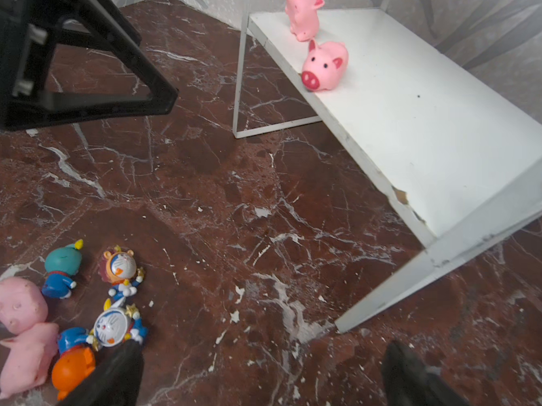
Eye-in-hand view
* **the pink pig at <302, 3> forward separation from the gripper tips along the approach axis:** 0.232 m
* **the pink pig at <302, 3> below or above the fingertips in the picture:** above
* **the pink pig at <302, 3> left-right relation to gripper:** right
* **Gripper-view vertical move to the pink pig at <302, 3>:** up
